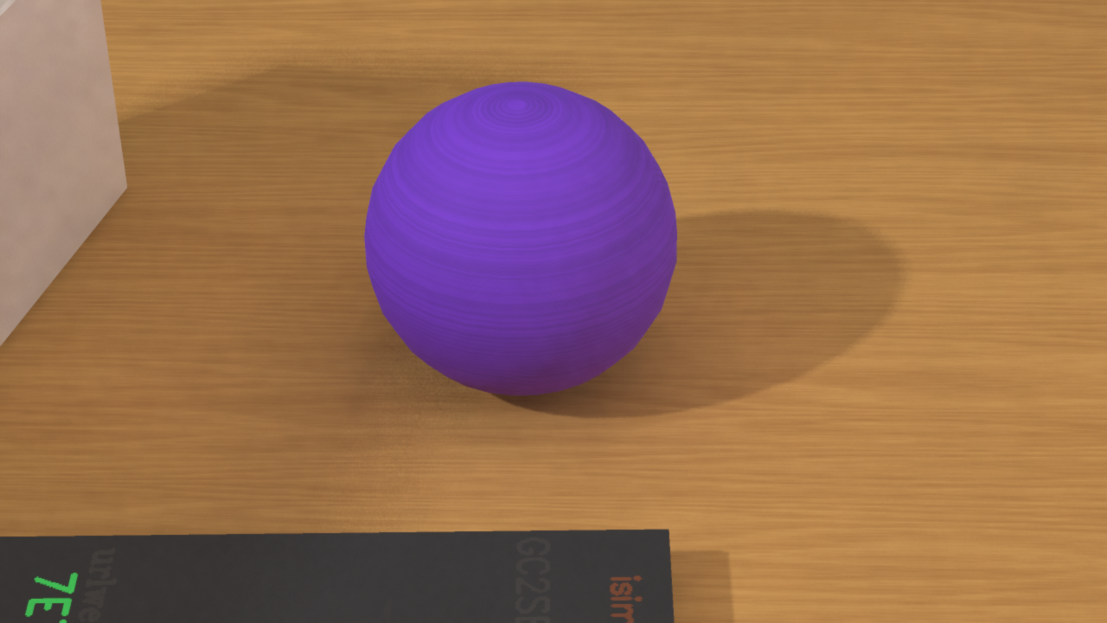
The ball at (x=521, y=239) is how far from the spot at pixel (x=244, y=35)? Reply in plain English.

approx 20.1 centimetres

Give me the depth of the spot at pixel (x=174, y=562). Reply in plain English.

The camera is 46.7 centimetres from the spot at pixel (x=174, y=562).

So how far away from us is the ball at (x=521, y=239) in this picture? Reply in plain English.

It's 48.3 centimetres away.

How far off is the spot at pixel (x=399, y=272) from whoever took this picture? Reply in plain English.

Its depth is about 49.5 centimetres.

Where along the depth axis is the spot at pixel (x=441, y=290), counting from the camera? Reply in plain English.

48.9 centimetres or so.

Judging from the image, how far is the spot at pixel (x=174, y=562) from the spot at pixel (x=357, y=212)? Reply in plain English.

I get 14.2 centimetres.

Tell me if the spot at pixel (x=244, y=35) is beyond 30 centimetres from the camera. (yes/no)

Yes

